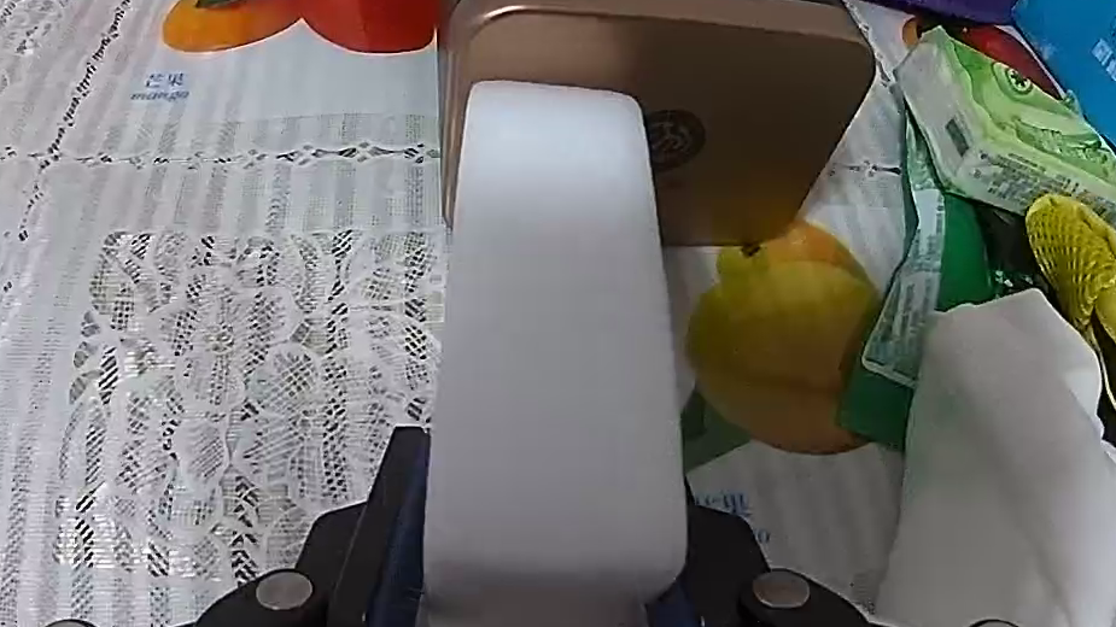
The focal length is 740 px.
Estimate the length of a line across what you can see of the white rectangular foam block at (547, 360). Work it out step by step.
Physical size ≈ 2.9 cm
Endpoints: (440, 360), (673, 360)
Size in the image = 673 - 440 = 233 px
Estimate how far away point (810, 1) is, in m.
0.126
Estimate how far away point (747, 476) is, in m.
0.135
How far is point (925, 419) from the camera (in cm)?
11.8
